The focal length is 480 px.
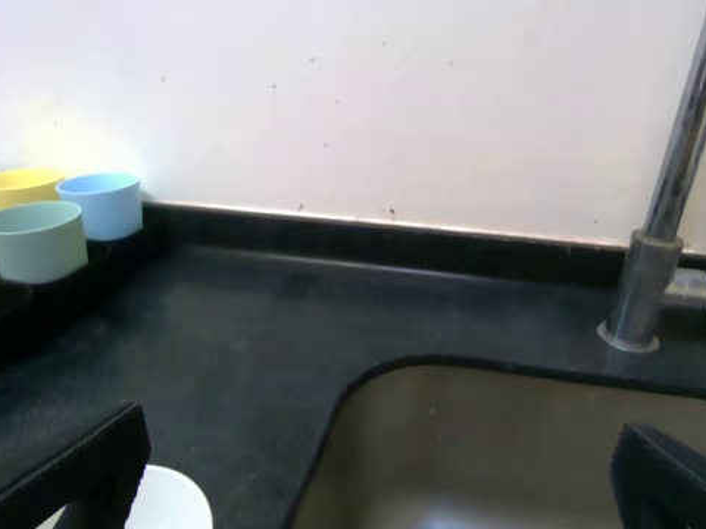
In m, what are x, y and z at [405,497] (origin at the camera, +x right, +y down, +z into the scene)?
(0.039, 0.173, 0.352)

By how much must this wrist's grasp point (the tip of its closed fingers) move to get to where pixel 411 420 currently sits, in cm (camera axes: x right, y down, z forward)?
(4.0, 9.2, 27.7)

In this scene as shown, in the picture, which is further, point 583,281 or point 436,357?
point 583,281

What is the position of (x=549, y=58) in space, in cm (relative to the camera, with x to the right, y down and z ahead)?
(17.4, -18.3, 41.6)

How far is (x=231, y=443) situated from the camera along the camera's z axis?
312mm

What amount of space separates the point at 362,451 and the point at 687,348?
0.289 metres

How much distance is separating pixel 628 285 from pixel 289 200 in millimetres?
345

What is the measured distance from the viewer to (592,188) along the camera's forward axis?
454 mm

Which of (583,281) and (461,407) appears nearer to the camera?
(461,407)

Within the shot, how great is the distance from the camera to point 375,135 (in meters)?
0.482

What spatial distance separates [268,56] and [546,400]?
0.403 metres

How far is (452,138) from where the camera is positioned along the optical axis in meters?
0.466

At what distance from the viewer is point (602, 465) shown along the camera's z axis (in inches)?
14.54

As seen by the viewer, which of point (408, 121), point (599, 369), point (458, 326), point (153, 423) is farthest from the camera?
point (408, 121)

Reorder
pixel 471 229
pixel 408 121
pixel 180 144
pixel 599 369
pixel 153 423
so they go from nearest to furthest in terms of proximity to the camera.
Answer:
1. pixel 153 423
2. pixel 599 369
3. pixel 408 121
4. pixel 471 229
5. pixel 180 144

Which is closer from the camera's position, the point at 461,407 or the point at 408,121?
the point at 461,407

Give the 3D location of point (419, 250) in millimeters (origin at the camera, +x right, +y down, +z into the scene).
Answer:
(72, -15, 510)

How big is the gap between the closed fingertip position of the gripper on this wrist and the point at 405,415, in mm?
293

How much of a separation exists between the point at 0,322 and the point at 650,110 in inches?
21.95

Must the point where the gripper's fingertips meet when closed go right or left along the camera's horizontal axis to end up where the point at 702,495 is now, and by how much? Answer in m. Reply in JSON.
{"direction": "right", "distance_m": 0.046}

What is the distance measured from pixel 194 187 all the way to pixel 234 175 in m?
0.054

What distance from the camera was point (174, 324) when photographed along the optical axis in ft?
1.435

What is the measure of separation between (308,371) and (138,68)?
368 mm

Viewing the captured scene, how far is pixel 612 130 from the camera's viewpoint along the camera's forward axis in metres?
0.428

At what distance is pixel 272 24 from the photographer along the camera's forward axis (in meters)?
0.460

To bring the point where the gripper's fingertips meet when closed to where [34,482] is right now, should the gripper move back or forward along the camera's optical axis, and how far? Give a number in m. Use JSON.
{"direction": "back", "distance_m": 0.029}

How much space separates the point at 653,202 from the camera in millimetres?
357
